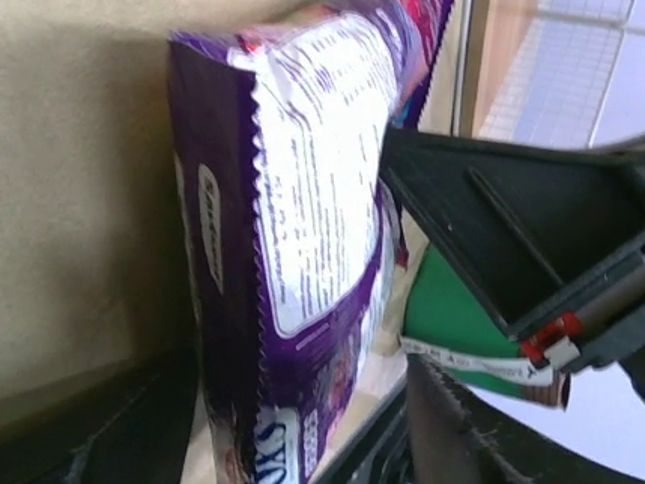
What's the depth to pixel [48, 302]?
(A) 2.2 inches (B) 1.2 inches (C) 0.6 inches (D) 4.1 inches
D
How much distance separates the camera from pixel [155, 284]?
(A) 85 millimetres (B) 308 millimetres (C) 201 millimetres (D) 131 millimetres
D
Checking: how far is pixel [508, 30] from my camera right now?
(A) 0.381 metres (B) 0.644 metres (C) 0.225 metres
A
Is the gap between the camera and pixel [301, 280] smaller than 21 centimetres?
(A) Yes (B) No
A
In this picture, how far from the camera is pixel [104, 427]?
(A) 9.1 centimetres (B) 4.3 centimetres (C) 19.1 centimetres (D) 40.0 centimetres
A
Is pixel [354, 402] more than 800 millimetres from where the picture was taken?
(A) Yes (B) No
B
